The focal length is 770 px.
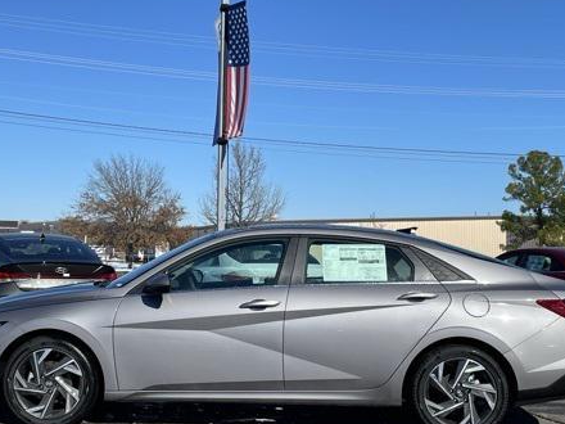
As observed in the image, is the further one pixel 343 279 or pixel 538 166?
pixel 538 166

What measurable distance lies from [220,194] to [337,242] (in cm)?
977

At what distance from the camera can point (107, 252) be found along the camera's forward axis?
151 feet

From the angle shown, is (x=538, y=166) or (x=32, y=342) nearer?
(x=32, y=342)

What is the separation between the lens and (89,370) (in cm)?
551

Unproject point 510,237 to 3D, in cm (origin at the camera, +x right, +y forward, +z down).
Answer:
(1619, 5605, 181)

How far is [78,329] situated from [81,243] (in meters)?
5.49

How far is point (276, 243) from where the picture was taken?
582cm

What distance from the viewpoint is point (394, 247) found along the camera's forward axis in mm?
5901

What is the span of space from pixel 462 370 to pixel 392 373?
509mm

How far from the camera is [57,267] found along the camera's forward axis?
30.9 ft

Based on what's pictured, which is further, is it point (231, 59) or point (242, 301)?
point (231, 59)

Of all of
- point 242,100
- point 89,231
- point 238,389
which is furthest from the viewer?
point 89,231

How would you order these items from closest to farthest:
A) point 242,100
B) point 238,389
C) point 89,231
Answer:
1. point 238,389
2. point 242,100
3. point 89,231

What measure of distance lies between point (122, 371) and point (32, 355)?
683 mm

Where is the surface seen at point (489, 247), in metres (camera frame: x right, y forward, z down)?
(17.17, 65.18, 2.96)

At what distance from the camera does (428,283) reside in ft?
18.8

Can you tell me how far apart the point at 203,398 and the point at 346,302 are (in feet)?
4.09

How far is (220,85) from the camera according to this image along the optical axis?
15208mm

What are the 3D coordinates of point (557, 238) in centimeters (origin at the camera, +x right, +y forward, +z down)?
(1553, 4465, 152)

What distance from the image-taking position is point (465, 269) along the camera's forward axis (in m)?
5.83

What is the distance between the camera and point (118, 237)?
44.2 metres

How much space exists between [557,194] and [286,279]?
44173 millimetres
